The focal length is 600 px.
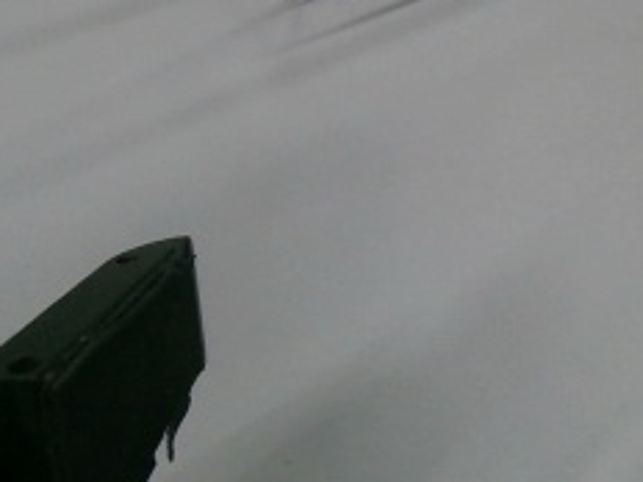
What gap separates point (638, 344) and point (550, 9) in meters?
0.144

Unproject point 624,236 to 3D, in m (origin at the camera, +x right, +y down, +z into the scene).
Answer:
(0.086, -0.001, 0.162)

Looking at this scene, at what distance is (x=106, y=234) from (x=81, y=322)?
0.331 ft

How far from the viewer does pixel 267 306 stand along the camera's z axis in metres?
0.154

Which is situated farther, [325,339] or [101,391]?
[325,339]

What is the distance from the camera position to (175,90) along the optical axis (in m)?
0.201

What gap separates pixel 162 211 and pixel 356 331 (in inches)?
2.53

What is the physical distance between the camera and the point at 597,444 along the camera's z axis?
130 mm

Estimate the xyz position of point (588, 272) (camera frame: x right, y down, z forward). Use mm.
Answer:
(73, 9, 156)

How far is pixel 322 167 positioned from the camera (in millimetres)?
180

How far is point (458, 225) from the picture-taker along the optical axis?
6.53 inches

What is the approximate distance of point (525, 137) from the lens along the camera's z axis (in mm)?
185

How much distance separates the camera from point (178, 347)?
0.283 ft

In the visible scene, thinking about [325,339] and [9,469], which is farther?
[325,339]

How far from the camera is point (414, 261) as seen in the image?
0.160m

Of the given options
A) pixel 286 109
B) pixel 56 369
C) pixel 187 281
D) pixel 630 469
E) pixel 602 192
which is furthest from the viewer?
pixel 286 109

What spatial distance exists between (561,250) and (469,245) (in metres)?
0.026

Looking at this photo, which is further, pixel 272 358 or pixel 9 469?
pixel 272 358

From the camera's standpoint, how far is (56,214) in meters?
0.172

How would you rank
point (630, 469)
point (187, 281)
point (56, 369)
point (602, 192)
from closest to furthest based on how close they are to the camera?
point (56, 369) < point (187, 281) < point (630, 469) < point (602, 192)

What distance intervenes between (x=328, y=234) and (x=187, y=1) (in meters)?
0.119

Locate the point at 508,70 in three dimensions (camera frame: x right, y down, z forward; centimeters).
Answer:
(6.6, -6.0, 20.4)
